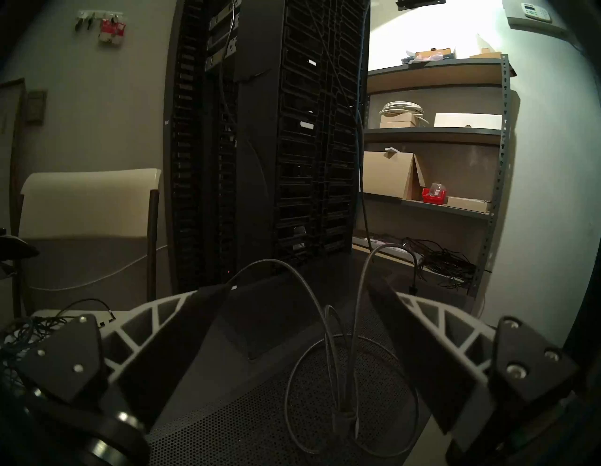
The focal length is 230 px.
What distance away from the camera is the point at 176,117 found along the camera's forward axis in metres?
0.827

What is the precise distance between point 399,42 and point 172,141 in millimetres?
1577

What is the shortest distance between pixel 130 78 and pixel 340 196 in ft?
3.181

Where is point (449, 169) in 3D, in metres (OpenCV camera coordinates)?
(0.894, -0.378, 1.275)

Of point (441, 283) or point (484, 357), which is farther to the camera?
point (441, 283)

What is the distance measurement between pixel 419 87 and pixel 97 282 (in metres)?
2.027

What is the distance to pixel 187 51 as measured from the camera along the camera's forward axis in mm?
772

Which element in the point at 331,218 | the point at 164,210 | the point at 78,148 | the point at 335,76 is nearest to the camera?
the point at 335,76

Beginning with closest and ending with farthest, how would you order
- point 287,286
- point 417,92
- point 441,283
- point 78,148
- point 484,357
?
point 484,357, point 287,286, point 78,148, point 441,283, point 417,92

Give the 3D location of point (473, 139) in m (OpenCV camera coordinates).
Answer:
(0.909, -0.486, 1.063)

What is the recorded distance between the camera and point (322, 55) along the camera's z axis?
0.442m

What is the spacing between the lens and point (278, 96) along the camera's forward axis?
0.393 metres

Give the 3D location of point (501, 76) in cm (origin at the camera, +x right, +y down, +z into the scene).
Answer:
(100.8, -77.4, 87.0)

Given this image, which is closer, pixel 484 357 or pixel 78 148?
pixel 484 357

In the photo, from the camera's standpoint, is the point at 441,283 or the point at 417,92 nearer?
the point at 441,283

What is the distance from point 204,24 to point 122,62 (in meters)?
0.370

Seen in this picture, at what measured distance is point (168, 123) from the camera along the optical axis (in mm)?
845

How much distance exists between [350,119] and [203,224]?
2.508 feet

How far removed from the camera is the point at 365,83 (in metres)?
0.563

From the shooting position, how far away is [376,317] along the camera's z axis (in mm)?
344

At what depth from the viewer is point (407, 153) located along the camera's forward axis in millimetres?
1171

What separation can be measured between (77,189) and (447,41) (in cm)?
197.7

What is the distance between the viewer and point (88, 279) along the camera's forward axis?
2.661 ft
